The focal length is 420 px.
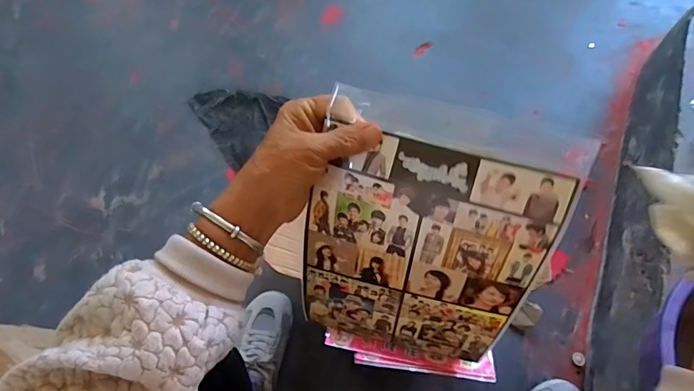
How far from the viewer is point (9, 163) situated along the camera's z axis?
937 mm

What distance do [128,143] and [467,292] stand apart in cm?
86.8

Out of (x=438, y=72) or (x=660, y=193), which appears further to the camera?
(x=438, y=72)

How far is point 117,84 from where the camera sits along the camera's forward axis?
40.10 inches

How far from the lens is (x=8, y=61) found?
3.342ft

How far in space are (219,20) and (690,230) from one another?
1.080 meters

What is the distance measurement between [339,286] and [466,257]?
123 mm

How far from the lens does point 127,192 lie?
0.869 metres

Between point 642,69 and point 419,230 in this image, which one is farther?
point 642,69

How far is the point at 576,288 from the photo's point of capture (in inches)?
30.94

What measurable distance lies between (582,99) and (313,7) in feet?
2.221

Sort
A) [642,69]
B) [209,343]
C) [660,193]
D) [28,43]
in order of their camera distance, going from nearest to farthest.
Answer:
[209,343]
[660,193]
[642,69]
[28,43]

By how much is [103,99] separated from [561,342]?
3.624 feet

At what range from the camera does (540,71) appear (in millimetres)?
1006

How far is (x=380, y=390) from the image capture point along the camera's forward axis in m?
0.713

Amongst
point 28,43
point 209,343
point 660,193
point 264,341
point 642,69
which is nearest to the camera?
point 209,343

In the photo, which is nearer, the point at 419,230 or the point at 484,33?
the point at 419,230

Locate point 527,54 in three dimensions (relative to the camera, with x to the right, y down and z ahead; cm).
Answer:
(44.4, -34.7, 104.1)

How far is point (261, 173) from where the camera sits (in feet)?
0.950

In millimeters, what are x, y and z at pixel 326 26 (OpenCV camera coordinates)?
(-51, -419, 1050)

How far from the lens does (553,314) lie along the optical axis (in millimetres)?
775

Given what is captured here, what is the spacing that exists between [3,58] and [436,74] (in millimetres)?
1042

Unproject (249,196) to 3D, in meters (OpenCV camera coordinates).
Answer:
(-0.068, 0.001, 0.294)
